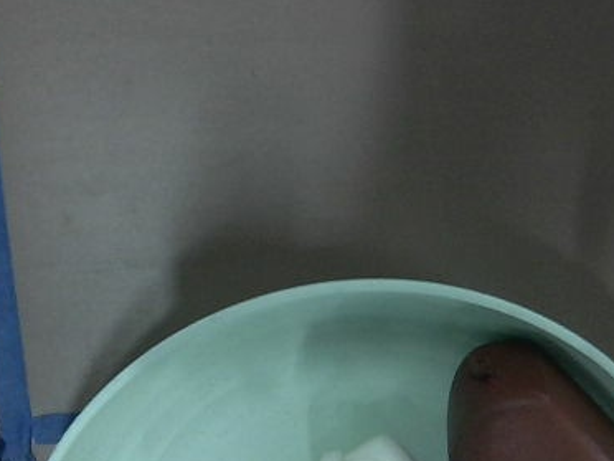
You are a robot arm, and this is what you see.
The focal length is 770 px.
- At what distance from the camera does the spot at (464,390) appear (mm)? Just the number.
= 199
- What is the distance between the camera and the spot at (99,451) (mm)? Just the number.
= 212
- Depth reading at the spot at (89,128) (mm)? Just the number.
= 210
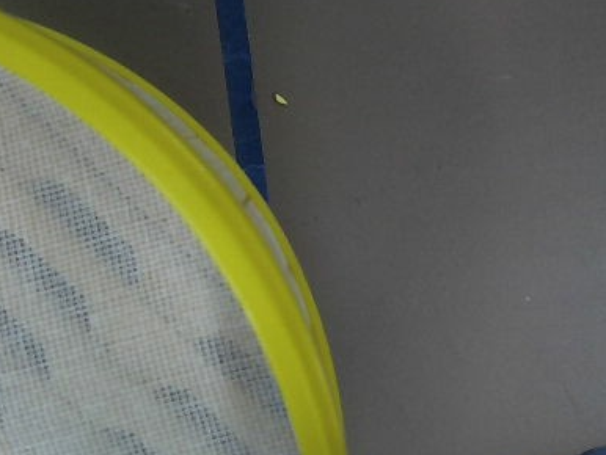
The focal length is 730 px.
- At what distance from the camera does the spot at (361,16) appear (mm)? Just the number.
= 269
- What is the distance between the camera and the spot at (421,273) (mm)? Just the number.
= 283
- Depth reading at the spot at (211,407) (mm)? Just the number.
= 160
